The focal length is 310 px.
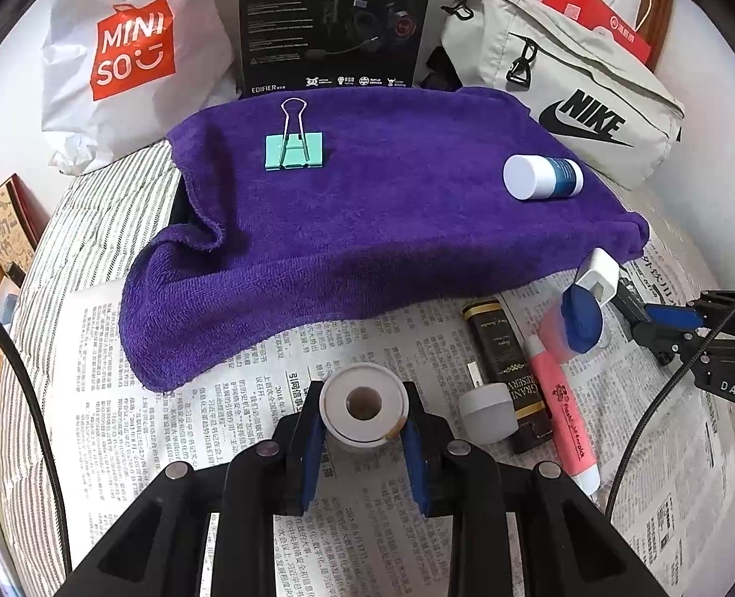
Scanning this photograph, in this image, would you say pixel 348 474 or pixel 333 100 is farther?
pixel 333 100

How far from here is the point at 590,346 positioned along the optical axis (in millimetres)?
116

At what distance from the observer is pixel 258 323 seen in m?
0.126

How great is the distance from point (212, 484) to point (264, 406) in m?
0.056

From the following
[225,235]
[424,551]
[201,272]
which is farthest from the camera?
[225,235]

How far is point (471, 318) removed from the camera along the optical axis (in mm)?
146

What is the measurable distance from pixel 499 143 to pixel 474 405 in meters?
0.274

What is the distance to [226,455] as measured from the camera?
0.105 meters

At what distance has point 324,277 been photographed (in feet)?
0.390

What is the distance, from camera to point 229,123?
20.9 cm

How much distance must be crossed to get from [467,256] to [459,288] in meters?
0.022

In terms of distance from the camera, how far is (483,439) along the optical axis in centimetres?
10.9

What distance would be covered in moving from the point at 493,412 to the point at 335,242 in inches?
4.63

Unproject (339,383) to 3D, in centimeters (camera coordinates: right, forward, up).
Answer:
(-0.9, 10.0, -2.9)

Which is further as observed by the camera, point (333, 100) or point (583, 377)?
point (333, 100)

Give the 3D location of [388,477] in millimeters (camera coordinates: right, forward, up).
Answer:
(9, 107, -72)

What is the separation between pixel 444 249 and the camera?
0.129 metres
